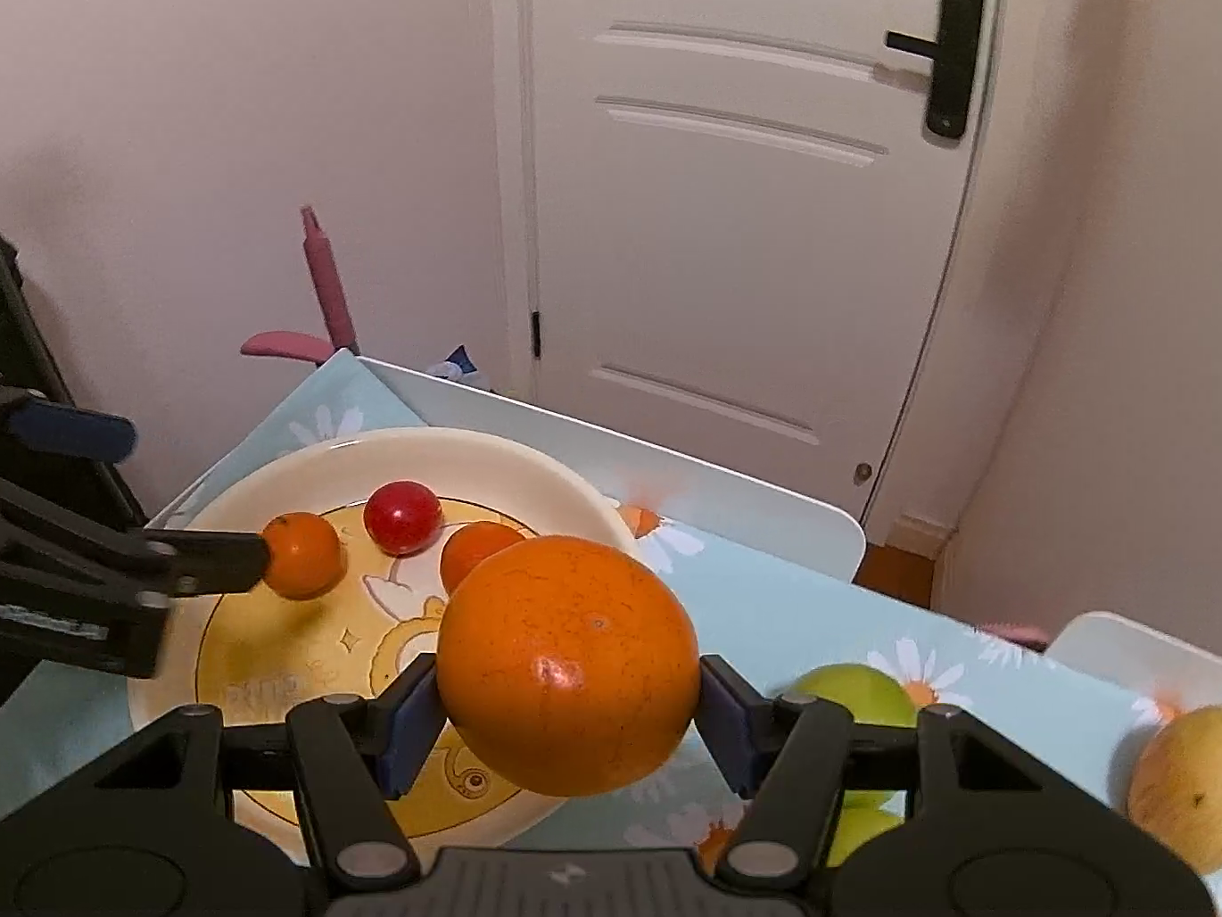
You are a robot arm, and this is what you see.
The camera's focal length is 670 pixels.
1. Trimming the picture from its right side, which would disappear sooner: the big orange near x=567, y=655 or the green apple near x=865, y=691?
the green apple
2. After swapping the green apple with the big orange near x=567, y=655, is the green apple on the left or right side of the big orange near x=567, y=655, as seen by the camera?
left
